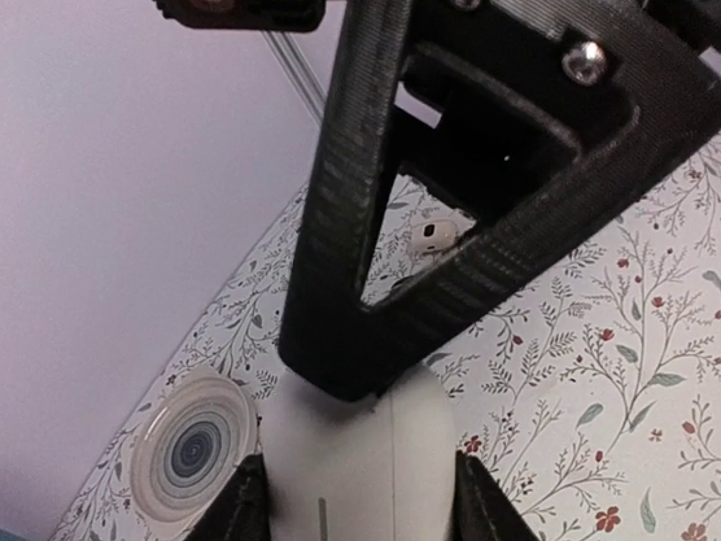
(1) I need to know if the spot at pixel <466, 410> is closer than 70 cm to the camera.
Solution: yes
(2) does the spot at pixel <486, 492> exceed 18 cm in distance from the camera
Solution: no
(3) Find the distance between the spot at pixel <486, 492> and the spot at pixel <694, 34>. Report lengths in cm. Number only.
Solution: 9.2
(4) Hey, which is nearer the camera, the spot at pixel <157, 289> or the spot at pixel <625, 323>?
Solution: spot at pixel <625, 323>
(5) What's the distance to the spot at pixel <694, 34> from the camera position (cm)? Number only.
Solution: 5.3
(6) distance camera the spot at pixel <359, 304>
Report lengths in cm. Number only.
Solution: 6.3
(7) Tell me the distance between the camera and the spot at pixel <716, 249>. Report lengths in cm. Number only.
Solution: 31.6
